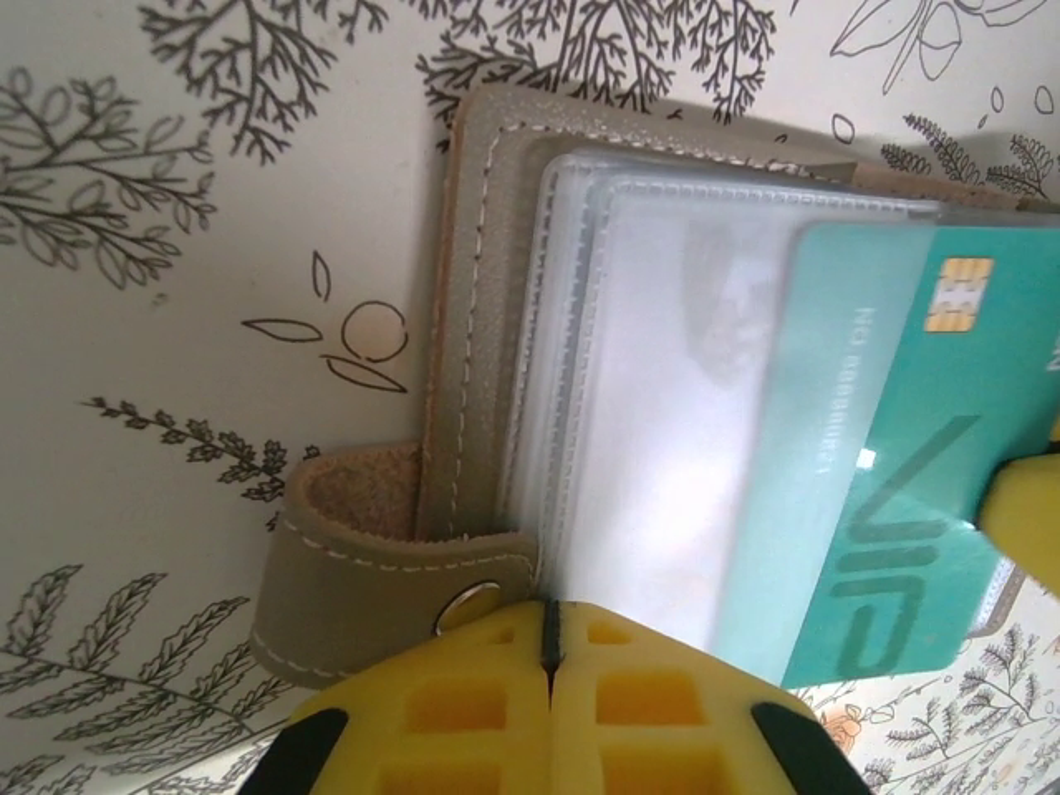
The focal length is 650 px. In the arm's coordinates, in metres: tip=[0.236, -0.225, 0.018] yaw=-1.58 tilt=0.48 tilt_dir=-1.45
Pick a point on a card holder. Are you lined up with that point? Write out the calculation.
Card holder: pixel (481, 332)
Spot straight below the gripper: (528, 608)
Error right in the image: about -0.007 m
Error up in the image: about 0.046 m
Image right, in the arm's axes = (cos(yaw), sin(yaw)) = (cos(-1.58), sin(-1.58)) = (-0.009, -1.000)
Image up, in the arm's axes = (-sin(yaw), cos(yaw)) = (1.000, -0.009)
Move = error right * image right + error up * image up = -0.007 * (-0.009, -1.000) + 0.046 * (1.000, -0.009) = (0.046, 0.007) m
Target = tip + move = (0.236, -0.225) + (0.046, 0.007) = (0.282, -0.218) m
Distance to move = sqrt(0.046^2 + 0.007^2) = 0.047 m
Lined up (within 0.02 m)? 0.047 >= 0.02, so no
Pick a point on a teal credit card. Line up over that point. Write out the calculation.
Teal credit card: pixel (876, 464)
Spot straight below the gripper: (528, 608)
Error right in the image: about 0.055 m
Error up in the image: about 0.018 m
Image right, in the arm's axes = (cos(yaw), sin(yaw)) = (cos(-1.58), sin(-1.58)) = (-0.009, -1.000)
Image up, in the arm's axes = (-sin(yaw), cos(yaw)) = (1.000, -0.009)
Move = error right * image right + error up * image up = 0.055 * (-0.009, -1.000) + 0.018 * (1.000, -0.009) = (0.018, -0.055) m
Target = tip + move = (0.236, -0.225) + (0.018, -0.055) = (0.254, -0.280) m
Distance to move = sqrt(0.018^2 + (-0.055)^2) = 0.058 m
Lined up before moving (within 0.02 m)? 0.058 >= 0.02, so no
